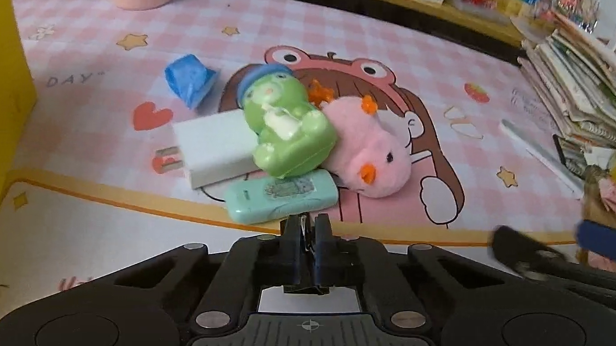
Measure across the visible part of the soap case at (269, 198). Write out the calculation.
Actual span: about 6.9 cm
Endpoints: (225, 206), (336, 187)
Span in the image = sqrt((336 - 225)^2 + (206 - 187)^2) = 113 px
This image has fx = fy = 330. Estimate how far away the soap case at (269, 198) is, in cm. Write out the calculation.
Depth = focal length * actual span / span in the image = 330 * 6.9 / 113 = 20.2 cm
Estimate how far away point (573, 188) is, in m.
0.29
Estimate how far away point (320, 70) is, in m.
0.33
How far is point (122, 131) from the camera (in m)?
0.22
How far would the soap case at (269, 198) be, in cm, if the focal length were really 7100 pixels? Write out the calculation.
Depth = focal length * actual span / span in the image = 7100 * 6.9 / 113 = 433.5 cm
